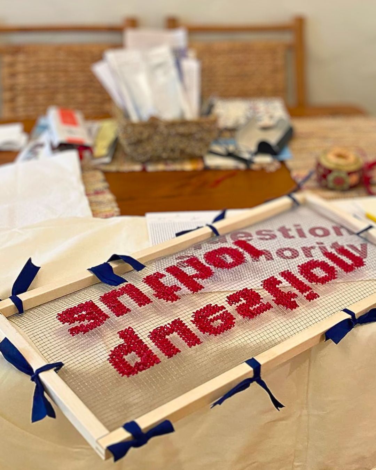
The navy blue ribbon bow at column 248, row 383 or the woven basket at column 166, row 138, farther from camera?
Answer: the woven basket
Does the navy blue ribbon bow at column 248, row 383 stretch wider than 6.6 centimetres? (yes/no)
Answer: yes
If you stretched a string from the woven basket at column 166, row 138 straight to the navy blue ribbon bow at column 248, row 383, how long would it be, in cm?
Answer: 88.1 centimetres
